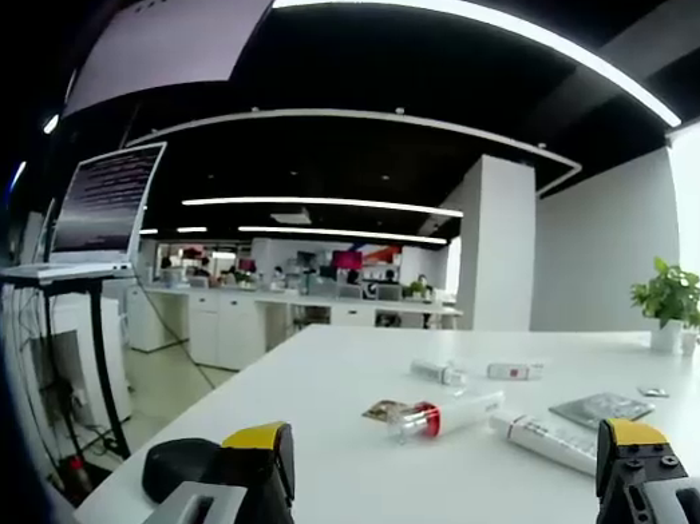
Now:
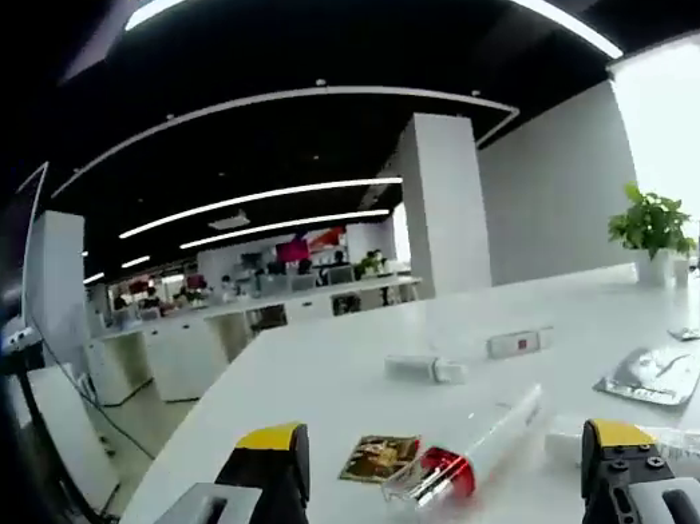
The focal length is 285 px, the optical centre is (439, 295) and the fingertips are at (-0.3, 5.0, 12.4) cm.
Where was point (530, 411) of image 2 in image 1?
[491, 403]
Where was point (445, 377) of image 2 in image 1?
[449, 381]
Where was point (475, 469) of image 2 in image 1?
[443, 420]
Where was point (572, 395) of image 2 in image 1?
[531, 408]
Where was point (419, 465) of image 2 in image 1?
[412, 408]
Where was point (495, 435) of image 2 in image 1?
[462, 408]
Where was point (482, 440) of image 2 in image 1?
[452, 405]
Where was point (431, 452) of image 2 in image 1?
[422, 403]
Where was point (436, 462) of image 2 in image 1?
[423, 408]
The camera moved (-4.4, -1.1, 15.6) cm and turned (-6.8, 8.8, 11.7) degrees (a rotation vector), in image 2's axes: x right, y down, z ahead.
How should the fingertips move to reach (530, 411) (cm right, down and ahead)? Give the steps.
In image 1: (491, 403)
Lens distortion: noticeable, but triangulation still works here
Without the rotation = (491, 403) rotated by (6.8, -8.8, -11.7) degrees = (462, 357)
Parallax in x = 462 - 530 = -68 px
Pixels from centre = 462 - 439 = 23 px
Depth = (focal length × move right - pixels from centre × move ahead) / parallax = (285 × (-4.4) - 23 × 15.6) / (-68) = (-1254 - 358.8) / (-68) = -1612.8 / (-68) = 23.7 cm
Right of the camera ≈ 8.4 cm
Down from the camera ≈ 10.6 cm
From the fingertips = (right, down, depth) - fingertips = (8.4, 10.6, 23.7) - (-0.3, 5.0, 12.4) = (8.7, 5.6, 11.3) cm
Would closing now pinch that exact spot? no
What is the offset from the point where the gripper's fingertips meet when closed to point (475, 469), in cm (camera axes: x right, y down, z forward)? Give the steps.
In image 1: (443, 420)
Lens distortion: too large to triangulate
Depth by eye ≈ 17.0 cm
Right of the camera ≈ 2.5 cm
Down from the camera ≈ 12.1 cm
From the fingertips = (right, down, depth) - fingertips = (2.5, 12.1, 17.0) - (-0.3, 5.0, 12.4) = (2.8, 7.1, 4.6) cm
Would closing now pinch that exact spot? no
